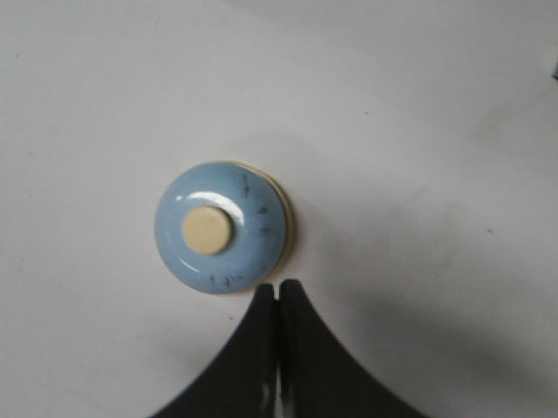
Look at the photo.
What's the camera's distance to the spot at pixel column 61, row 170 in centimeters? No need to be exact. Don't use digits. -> twenty-two centimetres
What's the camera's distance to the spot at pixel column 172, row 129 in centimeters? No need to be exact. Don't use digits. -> twenty-two centimetres
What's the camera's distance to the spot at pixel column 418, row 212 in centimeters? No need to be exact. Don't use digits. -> twenty-one centimetres
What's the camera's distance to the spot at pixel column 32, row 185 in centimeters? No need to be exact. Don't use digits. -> twenty-two centimetres
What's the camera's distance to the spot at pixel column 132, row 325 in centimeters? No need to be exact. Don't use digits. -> twenty-one centimetres
